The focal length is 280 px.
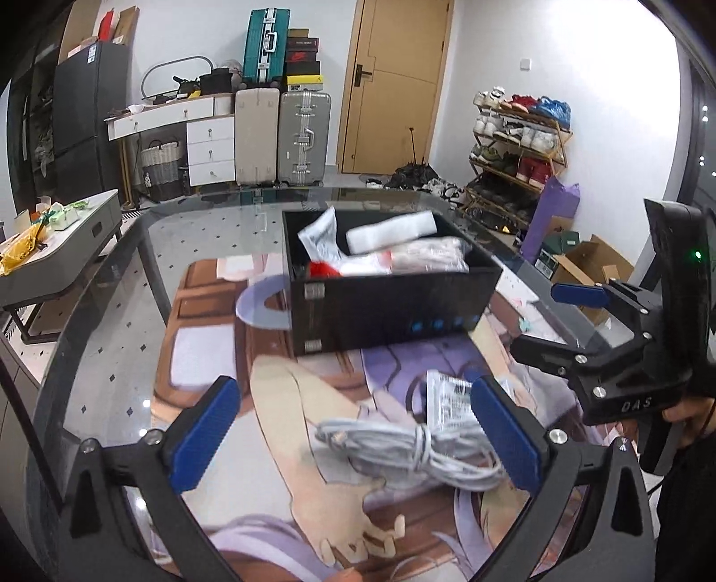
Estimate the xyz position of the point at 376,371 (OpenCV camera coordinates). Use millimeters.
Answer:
(15, 57, 209)

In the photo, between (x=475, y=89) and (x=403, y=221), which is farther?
(x=475, y=89)

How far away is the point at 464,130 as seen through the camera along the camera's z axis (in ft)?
6.474

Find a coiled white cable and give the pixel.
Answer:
(416, 448)

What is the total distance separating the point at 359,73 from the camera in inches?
69.66

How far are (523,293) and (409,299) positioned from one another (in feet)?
0.752

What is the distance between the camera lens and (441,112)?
7.098ft

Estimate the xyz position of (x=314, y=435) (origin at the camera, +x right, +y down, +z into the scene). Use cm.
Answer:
(-2.7, 8.9, 16.1)

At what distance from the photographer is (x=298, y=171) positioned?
177.6cm

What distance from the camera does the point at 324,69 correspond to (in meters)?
1.677

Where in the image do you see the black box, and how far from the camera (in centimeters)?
(385, 313), 20.5 centimeters

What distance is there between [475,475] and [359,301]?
0.139 meters

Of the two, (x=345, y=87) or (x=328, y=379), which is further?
(x=345, y=87)

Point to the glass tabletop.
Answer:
(111, 277)

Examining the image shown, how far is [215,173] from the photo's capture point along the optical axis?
1607 mm

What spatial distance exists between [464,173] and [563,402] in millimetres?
2373

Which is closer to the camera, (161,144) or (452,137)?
(161,144)

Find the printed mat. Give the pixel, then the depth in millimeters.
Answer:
(214, 358), 195 millimeters

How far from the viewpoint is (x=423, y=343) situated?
240 millimetres

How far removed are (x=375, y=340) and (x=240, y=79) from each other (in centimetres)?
202.6

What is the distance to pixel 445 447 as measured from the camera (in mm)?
142
